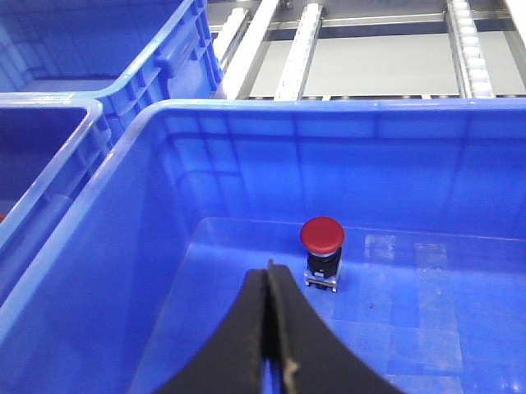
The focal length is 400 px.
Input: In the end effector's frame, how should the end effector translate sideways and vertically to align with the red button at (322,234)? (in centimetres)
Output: 5.2 right, 9.0 down
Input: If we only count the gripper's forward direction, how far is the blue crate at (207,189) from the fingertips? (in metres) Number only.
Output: 0.314
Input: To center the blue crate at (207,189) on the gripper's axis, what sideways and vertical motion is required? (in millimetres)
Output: 60 left, 84 down
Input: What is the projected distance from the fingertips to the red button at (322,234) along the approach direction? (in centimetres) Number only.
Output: 21.6
